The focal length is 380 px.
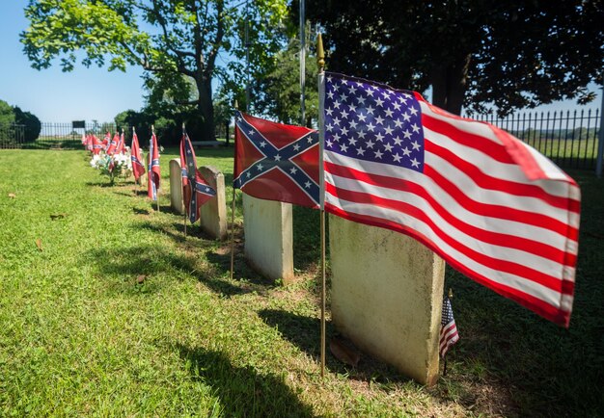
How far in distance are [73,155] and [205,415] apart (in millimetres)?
21715

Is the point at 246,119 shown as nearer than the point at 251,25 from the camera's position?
Yes

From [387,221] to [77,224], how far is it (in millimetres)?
5904

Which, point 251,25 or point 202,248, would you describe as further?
point 251,25

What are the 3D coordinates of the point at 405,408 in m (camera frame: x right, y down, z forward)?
(0.67, 1.30, 2.49)

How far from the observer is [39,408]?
7.52ft

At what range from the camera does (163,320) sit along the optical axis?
11.3ft

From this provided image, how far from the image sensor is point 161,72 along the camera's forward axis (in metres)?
25.5

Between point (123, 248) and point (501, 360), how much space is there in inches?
184

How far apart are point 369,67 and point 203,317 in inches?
518

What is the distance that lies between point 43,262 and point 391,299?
13.7 ft

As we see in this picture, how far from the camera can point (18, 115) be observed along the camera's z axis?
29.0 meters

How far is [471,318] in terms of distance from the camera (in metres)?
3.62

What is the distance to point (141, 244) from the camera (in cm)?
554

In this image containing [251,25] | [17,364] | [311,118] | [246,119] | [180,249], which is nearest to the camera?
[17,364]

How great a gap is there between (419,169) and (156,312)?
107 inches

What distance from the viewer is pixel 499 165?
181 cm

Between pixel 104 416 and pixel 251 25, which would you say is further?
pixel 251 25

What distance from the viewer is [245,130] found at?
4066 millimetres

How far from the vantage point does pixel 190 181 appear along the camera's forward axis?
590cm

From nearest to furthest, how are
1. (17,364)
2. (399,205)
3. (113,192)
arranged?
1. (399,205)
2. (17,364)
3. (113,192)

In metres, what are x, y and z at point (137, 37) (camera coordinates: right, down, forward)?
(-9.34, -9.77, 21.83)

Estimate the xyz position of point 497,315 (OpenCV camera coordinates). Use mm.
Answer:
(1845, 1007, 3633)
